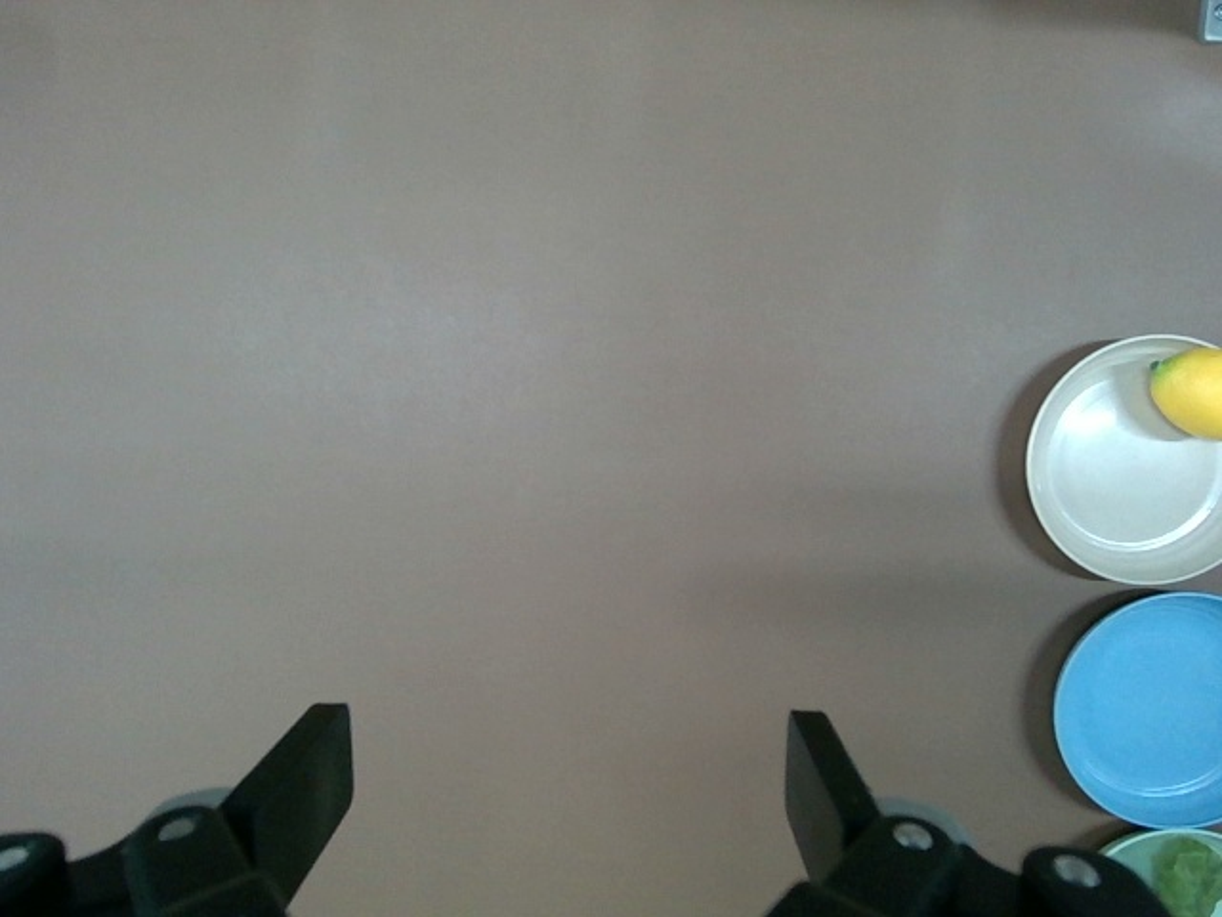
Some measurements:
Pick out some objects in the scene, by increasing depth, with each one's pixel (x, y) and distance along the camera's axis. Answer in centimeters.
1. white plate: [1129, 497]; 59.6 cm
2. blue plate: [1138, 709]; 61.2 cm

